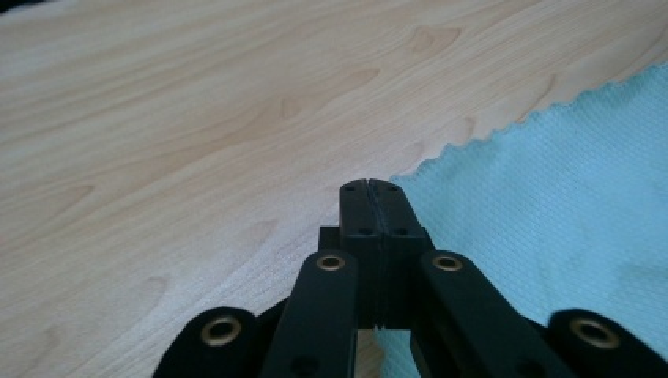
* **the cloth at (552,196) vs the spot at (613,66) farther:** spot at (613,66)
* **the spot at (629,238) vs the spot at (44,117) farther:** spot at (44,117)
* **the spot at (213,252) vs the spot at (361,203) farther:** spot at (213,252)
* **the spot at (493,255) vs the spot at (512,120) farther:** spot at (512,120)
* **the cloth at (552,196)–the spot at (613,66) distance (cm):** 11.6
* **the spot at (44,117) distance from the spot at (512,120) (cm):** 25.6
